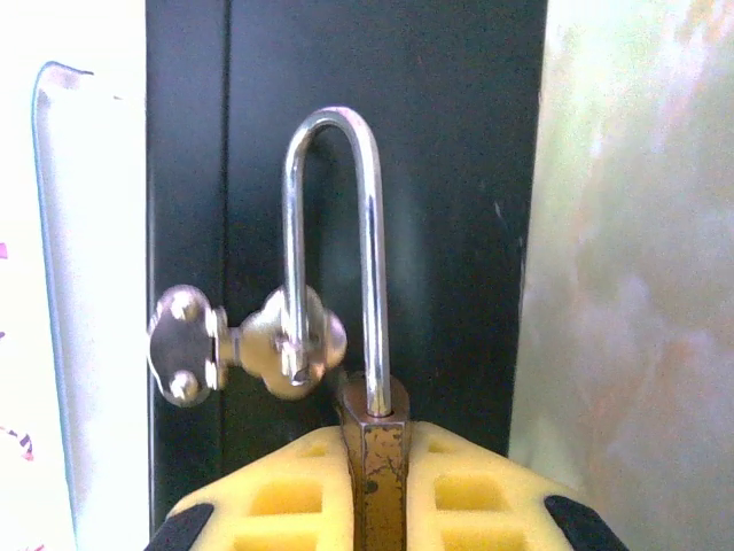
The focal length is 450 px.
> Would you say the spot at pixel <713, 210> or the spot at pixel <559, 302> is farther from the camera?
spot at pixel <559, 302>
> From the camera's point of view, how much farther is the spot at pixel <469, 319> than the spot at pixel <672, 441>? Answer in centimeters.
4.1
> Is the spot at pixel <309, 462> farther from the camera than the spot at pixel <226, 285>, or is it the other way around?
spot at pixel <226, 285>
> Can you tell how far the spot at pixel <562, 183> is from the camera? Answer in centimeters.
9.9
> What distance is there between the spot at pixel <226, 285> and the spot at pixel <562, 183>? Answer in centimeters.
8.0
